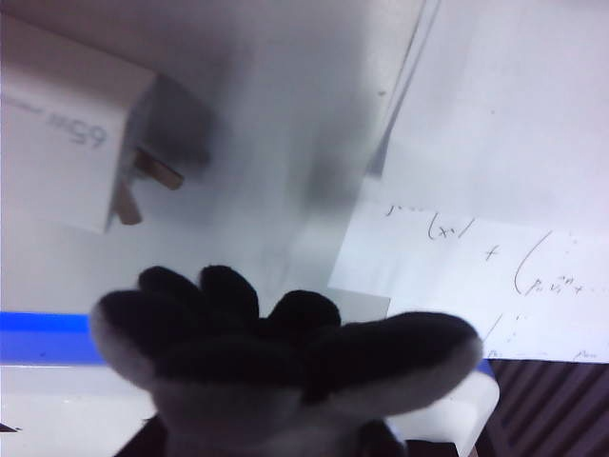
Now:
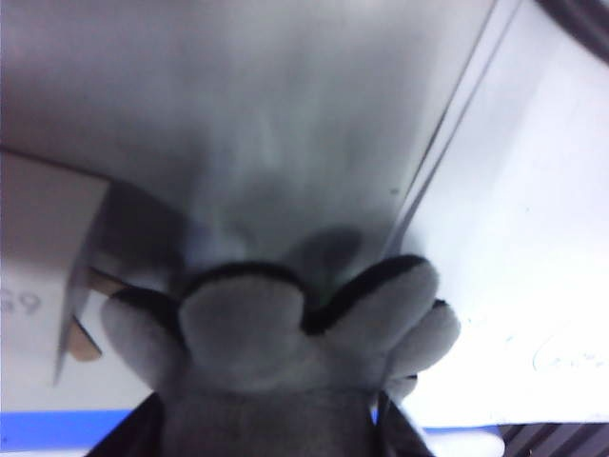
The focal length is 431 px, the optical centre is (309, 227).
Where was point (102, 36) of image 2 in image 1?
out of view
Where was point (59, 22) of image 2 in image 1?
out of view
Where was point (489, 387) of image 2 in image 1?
[477, 311]
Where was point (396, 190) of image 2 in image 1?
[383, 92]
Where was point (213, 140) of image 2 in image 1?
[236, 39]
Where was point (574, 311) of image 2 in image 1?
[546, 226]
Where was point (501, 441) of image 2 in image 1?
[494, 380]
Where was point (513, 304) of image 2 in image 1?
[490, 215]
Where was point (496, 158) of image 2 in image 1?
[463, 62]
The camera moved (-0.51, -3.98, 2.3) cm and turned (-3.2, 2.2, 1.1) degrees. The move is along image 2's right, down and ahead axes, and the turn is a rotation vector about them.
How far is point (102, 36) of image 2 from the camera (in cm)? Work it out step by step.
Same point in image 1: out of view, so can't triangulate
Estimated depth ≈ 7.9 cm
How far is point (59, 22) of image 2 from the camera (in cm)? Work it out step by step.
Same point in image 1: out of view, so can't triangulate
Estimated depth ≈ 7.7 cm
